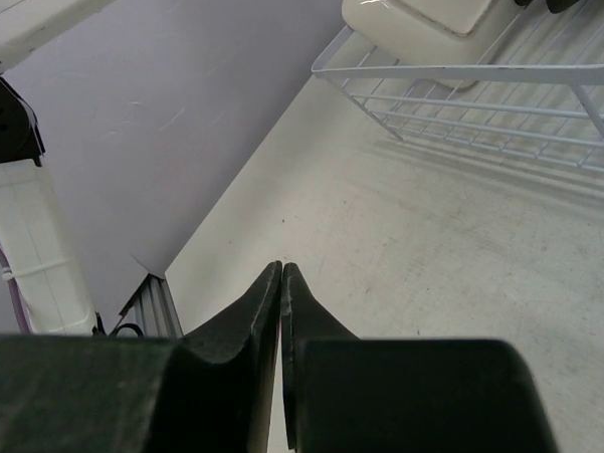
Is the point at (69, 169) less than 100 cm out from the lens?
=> yes
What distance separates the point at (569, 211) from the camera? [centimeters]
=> 25.3 cm
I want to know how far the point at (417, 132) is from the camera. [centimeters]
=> 40.6 cm
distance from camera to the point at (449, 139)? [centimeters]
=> 36.7 cm
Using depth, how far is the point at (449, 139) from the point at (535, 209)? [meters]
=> 0.121 m
